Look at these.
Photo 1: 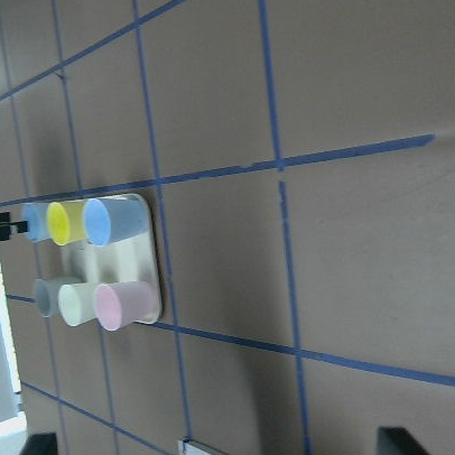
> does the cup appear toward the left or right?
Left
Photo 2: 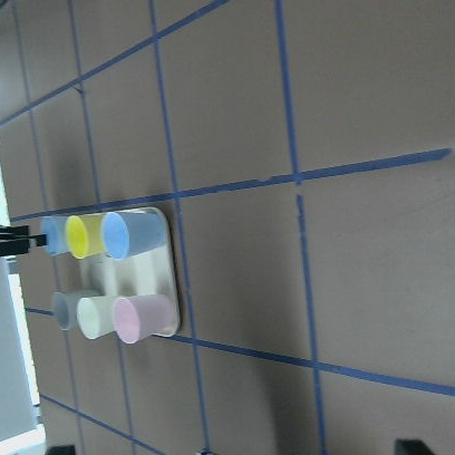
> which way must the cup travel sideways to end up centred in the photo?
Right
